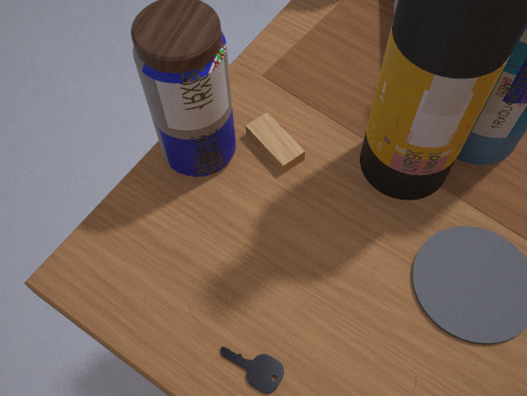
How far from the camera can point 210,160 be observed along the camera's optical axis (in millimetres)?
457

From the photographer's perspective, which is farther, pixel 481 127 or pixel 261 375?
pixel 481 127

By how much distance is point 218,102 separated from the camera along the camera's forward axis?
0.407m

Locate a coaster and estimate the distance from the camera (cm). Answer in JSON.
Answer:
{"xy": [472, 285], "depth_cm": 42.6}

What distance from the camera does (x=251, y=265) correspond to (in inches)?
17.34

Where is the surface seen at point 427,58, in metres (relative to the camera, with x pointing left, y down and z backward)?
(-0.098, -0.083, -0.331)

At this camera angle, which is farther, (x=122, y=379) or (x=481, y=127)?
(x=122, y=379)

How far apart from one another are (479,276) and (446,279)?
0.084 feet

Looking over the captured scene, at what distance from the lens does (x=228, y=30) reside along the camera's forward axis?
70.90 inches

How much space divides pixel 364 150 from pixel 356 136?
40 millimetres

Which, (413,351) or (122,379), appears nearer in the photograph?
(413,351)

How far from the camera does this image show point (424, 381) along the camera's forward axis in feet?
1.296

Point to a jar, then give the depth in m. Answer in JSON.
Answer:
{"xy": [186, 83], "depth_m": 0.372}

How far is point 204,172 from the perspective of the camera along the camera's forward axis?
0.470 metres

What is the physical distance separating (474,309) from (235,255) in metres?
0.186

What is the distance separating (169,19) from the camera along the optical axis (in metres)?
0.372

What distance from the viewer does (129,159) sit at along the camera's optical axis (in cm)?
155.9

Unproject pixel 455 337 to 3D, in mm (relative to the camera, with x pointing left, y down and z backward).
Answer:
(-142, 103, -410)

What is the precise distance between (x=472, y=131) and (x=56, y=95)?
148.3 centimetres
